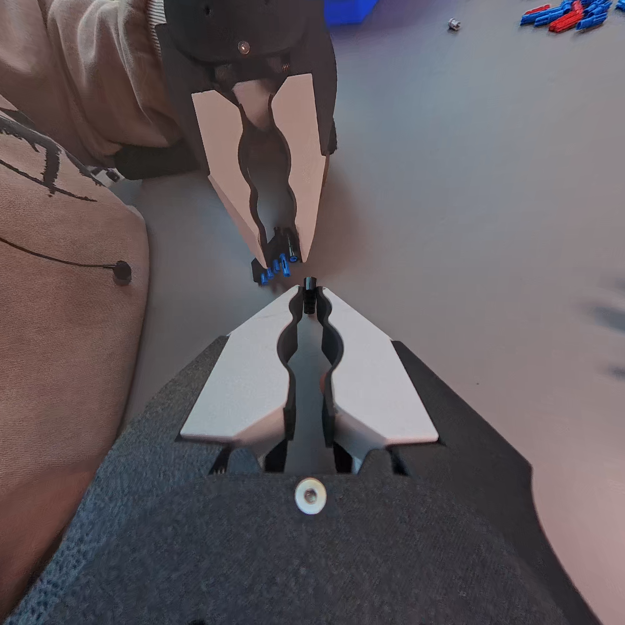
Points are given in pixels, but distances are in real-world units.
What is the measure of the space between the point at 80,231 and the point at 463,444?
0.268 meters

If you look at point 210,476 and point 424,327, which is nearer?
point 210,476

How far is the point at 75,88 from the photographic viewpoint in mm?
257

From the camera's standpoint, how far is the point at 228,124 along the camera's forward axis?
148 mm

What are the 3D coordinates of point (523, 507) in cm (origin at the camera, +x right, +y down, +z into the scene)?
(4.2, 3.8, 5.2)

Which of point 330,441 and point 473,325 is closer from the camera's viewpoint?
point 330,441

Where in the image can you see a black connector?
(308, 297)

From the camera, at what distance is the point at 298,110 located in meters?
0.147

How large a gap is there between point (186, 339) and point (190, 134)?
5.43 inches

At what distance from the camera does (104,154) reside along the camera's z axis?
0.305 m

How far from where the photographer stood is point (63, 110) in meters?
0.261

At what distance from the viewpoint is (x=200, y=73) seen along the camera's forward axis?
5.58 inches

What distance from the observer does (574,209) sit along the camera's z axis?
14.7 centimetres

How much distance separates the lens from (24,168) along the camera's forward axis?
18.3 centimetres

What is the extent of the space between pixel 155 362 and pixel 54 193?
143mm

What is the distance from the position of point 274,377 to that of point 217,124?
14.9cm

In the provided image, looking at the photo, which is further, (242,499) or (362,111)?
(362,111)

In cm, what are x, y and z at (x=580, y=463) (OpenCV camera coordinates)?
(11.4, 6.4, 11.2)
